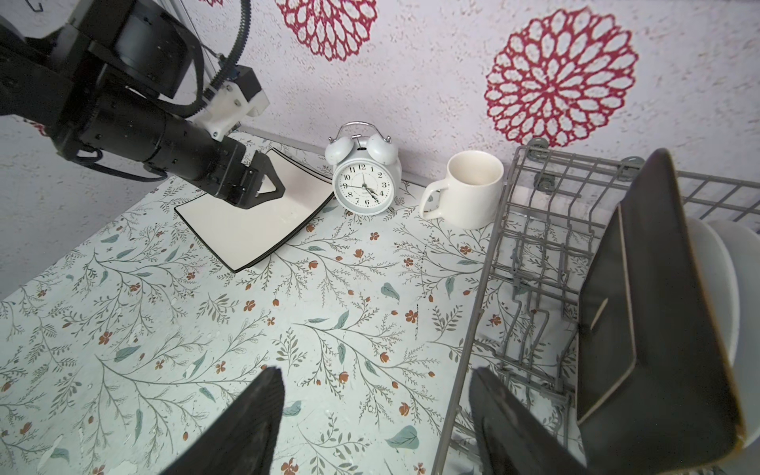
Input: 100 millimeters forward along the gripper axis — would that still leave it short of the white mug?
Output: yes
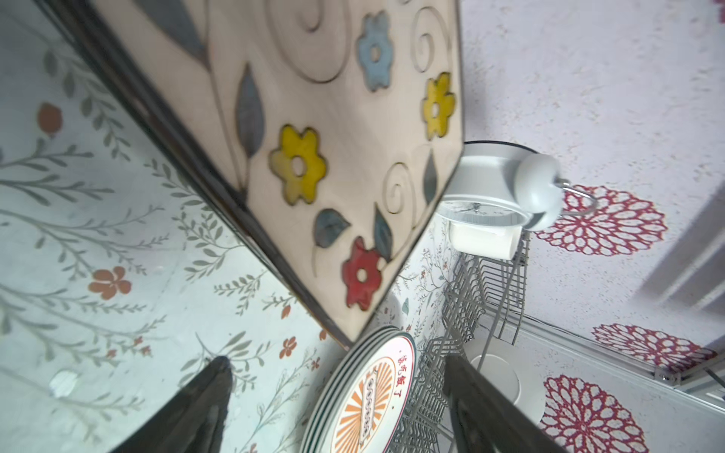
Input: 100 millimeters forward along the gripper axis — would that still leave it short of the flower-patterned square plate located at (298, 102)?
Output: no
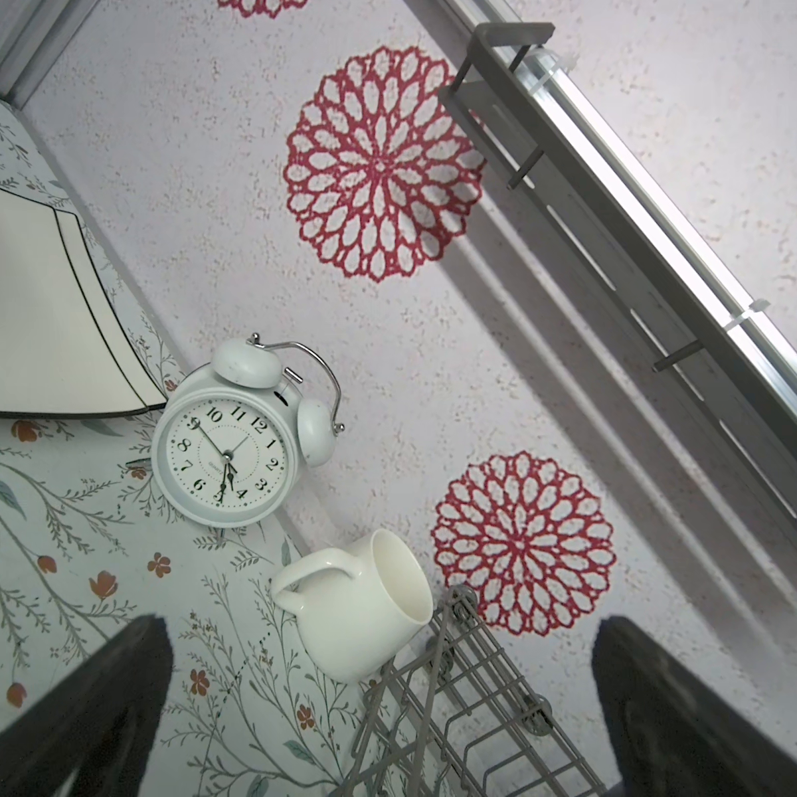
Input: 110 millimeters forward along the gripper axis — would that still leave it short of the white mug?
Output: yes
